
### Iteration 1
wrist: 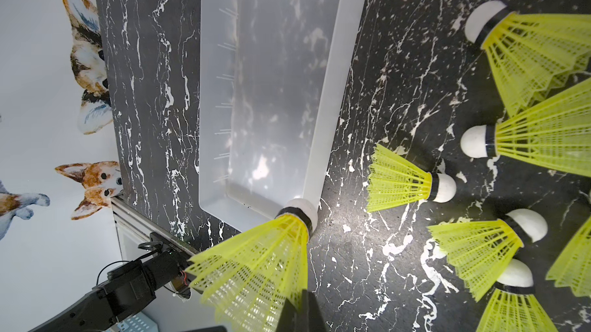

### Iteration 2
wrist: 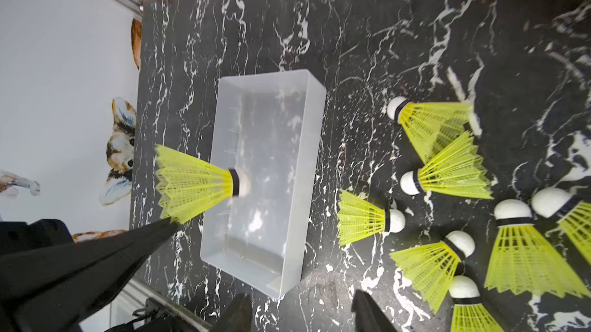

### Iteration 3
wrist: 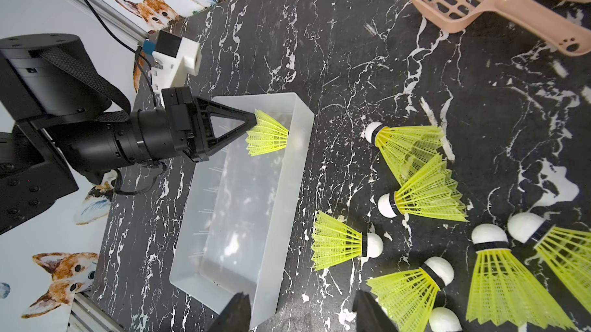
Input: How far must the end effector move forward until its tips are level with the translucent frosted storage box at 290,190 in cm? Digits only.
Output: 20.3
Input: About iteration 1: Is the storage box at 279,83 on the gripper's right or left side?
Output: left
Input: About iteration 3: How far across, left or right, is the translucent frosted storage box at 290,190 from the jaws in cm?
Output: left: 2.0
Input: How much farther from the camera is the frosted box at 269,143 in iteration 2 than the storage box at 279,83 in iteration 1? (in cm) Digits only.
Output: 9.6
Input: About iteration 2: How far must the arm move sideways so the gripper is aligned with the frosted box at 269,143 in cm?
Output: left: 6.0
